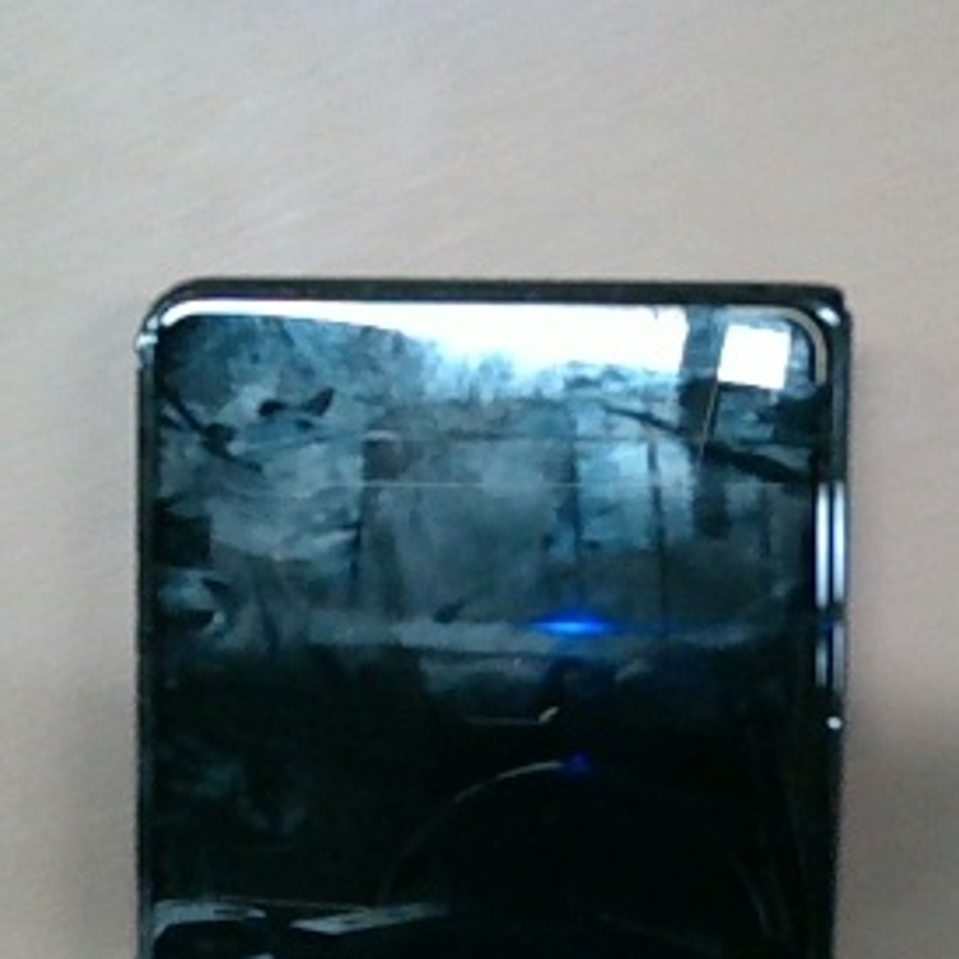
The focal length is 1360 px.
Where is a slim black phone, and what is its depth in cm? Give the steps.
Pixel: (495, 544)
Edges: (140, 857), (829, 859)
Size in the image = √((829 − 140)² + (859 − 857)²) = 689 px
True size ≈ 7.0 cm
Distance from the camera = focal length × true size / size in the image = 1360 × 7.0 / 689 = 13.8 cm
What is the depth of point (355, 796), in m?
0.14
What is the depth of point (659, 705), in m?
0.14
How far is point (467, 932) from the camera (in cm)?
13.7
